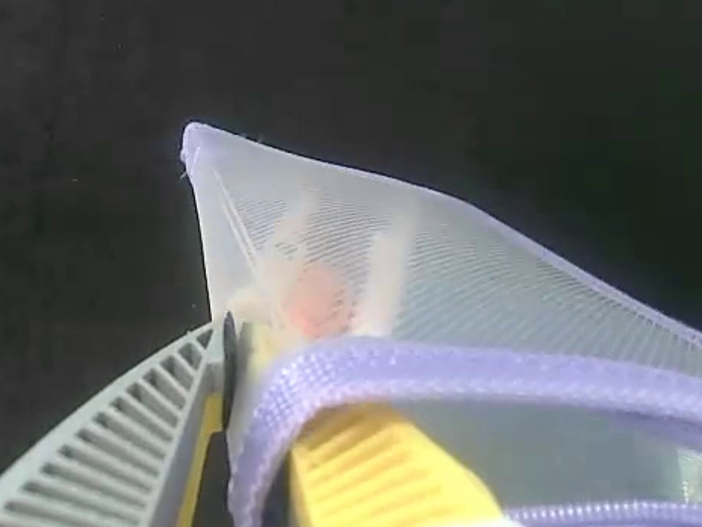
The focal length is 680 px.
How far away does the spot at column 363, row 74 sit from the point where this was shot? 39.7 centimeters
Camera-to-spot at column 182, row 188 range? 35.4 centimeters
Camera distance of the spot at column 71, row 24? 36.5 centimeters
